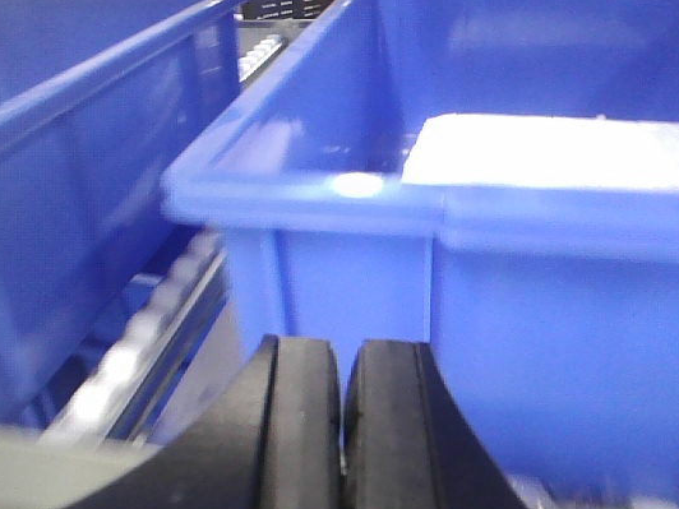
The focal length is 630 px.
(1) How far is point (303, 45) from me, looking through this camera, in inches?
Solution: Estimated at 19.3 inches.
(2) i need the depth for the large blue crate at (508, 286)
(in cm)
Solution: I'd say 24.7 centimeters.
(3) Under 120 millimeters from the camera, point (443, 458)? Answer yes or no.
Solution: yes
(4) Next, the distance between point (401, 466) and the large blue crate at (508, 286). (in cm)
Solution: Best guess: 17.6 centimeters.
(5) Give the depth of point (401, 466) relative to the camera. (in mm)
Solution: Maybe 81 millimeters.
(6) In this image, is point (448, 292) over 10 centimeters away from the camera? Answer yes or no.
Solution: yes
